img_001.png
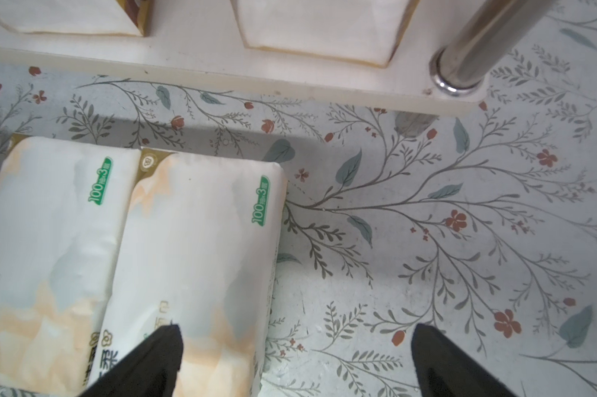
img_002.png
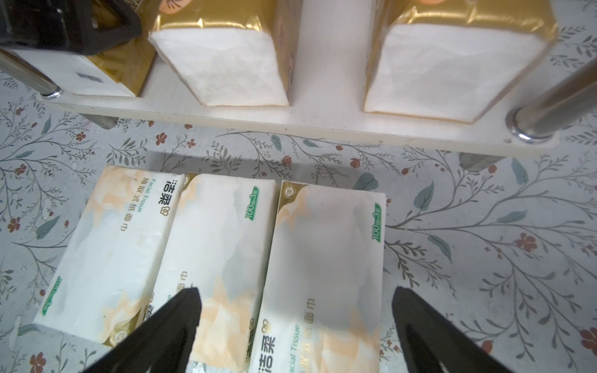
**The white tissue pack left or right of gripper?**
left

